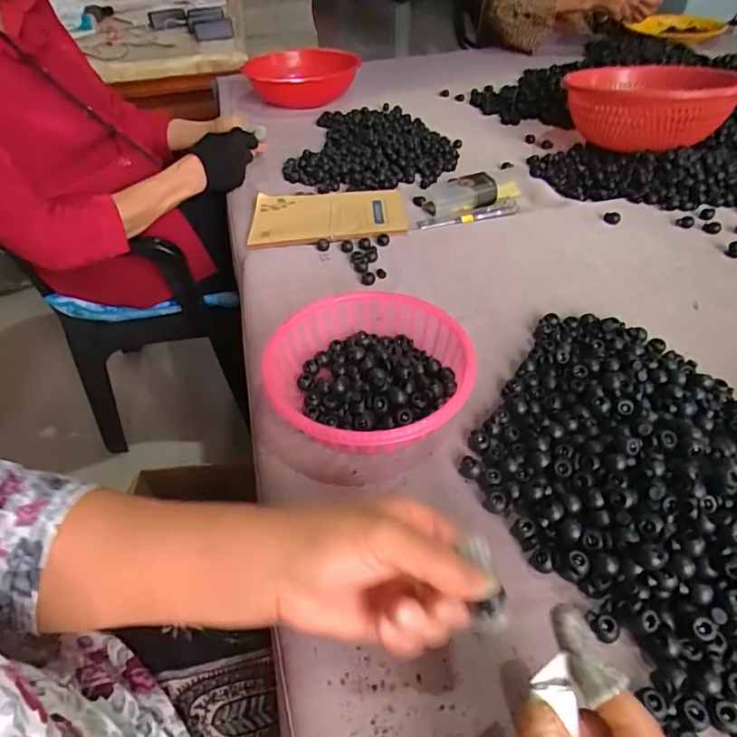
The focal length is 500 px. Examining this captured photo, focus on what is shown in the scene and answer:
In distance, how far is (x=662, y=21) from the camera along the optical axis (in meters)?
1.474

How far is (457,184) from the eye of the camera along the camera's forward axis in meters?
0.730

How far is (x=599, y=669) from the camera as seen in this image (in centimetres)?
23.0

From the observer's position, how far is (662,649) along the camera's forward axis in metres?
0.290

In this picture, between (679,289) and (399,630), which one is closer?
(399,630)

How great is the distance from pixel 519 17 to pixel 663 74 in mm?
542

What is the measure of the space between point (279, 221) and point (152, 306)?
13.29 inches

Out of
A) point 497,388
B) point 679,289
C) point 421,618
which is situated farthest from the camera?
point 679,289

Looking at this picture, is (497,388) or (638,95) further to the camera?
(638,95)

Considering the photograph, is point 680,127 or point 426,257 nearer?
point 426,257

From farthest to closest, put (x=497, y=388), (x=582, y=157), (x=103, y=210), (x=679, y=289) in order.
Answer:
(x=582, y=157), (x=103, y=210), (x=679, y=289), (x=497, y=388)

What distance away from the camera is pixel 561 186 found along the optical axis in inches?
30.57

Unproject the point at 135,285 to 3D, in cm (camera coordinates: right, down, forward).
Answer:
(-39.4, -14.0, 85.0)

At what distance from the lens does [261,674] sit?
38.6 cm

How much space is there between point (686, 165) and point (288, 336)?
63.2 cm

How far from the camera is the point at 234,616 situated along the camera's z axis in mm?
266

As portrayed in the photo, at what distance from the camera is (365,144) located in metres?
0.855

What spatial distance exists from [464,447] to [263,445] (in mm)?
165

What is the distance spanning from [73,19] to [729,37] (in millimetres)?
2260

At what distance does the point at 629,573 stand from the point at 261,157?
838 mm

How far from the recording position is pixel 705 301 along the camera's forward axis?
54.1 centimetres

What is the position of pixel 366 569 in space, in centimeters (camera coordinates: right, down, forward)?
(-0.1, 9.7, 24.4)

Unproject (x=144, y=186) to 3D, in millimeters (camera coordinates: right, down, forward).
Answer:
(-318, -257, 713)
